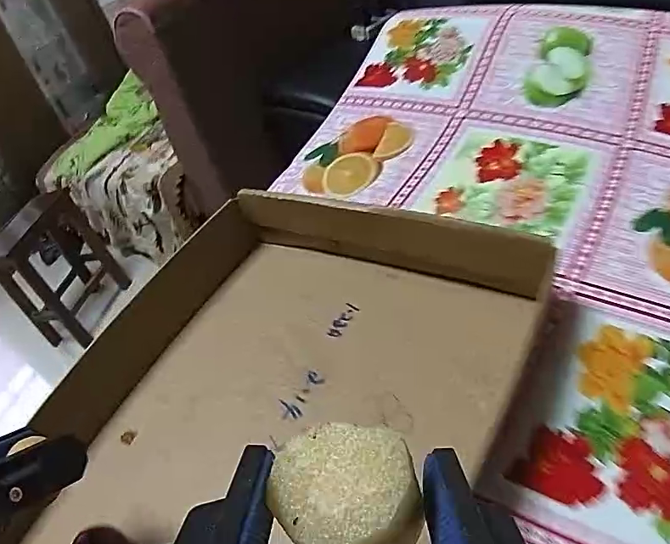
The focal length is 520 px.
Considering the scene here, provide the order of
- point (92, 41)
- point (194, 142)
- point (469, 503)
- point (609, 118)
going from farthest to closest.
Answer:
point (92, 41) > point (194, 142) > point (609, 118) > point (469, 503)

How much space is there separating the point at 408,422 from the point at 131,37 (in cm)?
120.5

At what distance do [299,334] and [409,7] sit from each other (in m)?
1.443

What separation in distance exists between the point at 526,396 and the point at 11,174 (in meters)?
3.140

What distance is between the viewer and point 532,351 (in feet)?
0.676

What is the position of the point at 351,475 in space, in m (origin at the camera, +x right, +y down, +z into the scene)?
(0.003, 0.043, 0.106)

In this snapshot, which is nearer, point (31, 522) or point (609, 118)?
point (31, 522)

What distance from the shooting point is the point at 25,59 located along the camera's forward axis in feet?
8.043

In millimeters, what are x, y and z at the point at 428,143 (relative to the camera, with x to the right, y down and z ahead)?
(66, -93, 362)

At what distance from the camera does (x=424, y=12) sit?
0.444 meters

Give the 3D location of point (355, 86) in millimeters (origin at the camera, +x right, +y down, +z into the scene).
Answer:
(17, -161, 434)

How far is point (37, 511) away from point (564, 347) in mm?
288

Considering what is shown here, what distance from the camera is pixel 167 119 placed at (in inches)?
50.39

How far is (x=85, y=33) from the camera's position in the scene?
270.5 centimetres

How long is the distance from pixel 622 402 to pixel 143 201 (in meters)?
1.655

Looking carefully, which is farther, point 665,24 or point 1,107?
point 1,107

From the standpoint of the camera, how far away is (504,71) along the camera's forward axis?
1.189ft

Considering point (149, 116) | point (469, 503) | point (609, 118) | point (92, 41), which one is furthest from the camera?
point (92, 41)

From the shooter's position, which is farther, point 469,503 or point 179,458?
point 179,458

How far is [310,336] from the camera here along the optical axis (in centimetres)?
27.0

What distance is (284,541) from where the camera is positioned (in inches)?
7.47

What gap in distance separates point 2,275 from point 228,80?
1135mm

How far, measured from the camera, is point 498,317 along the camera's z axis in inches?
9.55
